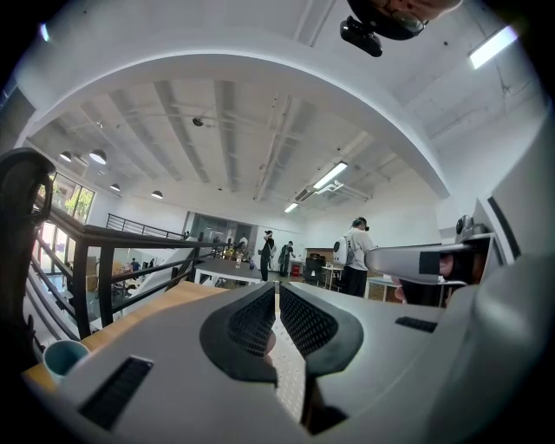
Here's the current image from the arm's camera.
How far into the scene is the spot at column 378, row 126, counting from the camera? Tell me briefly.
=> The camera is 83 centimetres from the spot at column 378, row 126.
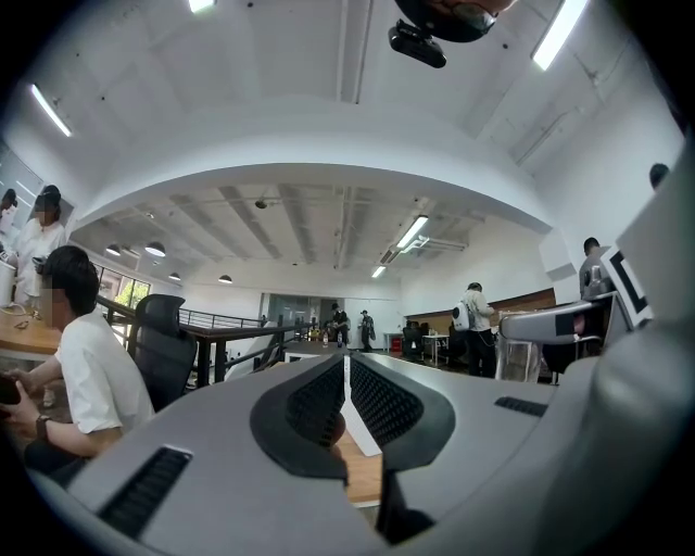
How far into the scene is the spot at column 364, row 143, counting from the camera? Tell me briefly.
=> The camera is 117 centimetres from the spot at column 364, row 143.
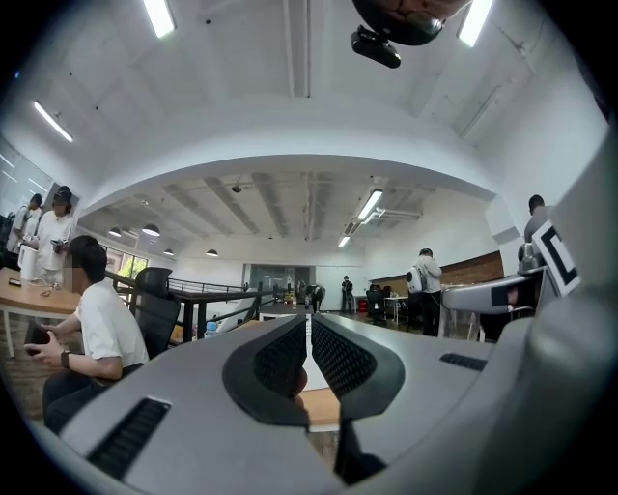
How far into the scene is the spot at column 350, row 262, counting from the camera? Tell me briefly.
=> The camera is 615 centimetres from the spot at column 350, row 262.
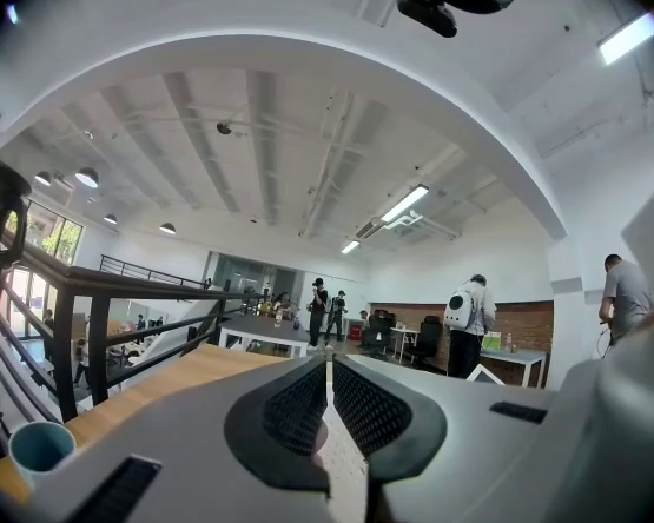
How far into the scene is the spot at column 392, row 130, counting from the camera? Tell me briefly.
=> The camera is 223 centimetres from the spot at column 392, row 130.
